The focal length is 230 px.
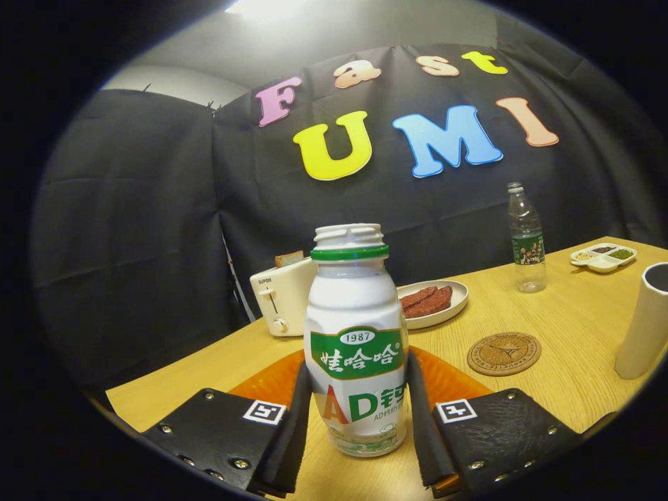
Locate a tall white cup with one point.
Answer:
(652, 320)

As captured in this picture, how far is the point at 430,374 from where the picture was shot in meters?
0.09

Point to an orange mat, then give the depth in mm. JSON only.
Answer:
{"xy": [448, 380], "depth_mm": 81}

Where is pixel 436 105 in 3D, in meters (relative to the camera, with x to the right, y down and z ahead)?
(0.356, -0.640, 0.628)

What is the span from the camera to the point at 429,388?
78 mm

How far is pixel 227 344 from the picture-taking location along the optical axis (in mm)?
483

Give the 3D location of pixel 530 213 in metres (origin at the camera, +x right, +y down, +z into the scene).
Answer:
(0.312, -0.075, 0.263)

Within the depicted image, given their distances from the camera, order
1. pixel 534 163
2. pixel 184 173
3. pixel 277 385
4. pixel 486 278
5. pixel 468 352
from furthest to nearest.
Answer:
1. pixel 184 173
2. pixel 534 163
3. pixel 486 278
4. pixel 468 352
5. pixel 277 385

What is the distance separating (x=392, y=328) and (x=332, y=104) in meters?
1.00

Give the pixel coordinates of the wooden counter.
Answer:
[567,390]

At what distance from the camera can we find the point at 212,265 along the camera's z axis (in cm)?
85.3

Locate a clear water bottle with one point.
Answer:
(526, 239)

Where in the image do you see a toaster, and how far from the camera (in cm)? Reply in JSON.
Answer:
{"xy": [282, 296], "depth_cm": 43.6}

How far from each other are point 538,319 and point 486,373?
0.14 meters

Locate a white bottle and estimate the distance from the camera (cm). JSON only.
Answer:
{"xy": [357, 342], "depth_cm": 9.2}

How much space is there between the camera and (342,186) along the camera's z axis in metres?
0.77

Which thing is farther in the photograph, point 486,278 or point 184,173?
point 184,173

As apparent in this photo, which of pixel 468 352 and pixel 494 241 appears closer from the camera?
pixel 468 352

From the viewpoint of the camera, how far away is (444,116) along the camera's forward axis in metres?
0.62

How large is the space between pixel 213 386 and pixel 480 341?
400 mm

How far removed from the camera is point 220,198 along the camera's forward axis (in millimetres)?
910

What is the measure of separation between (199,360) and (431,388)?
51.9 centimetres

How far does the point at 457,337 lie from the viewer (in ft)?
0.81
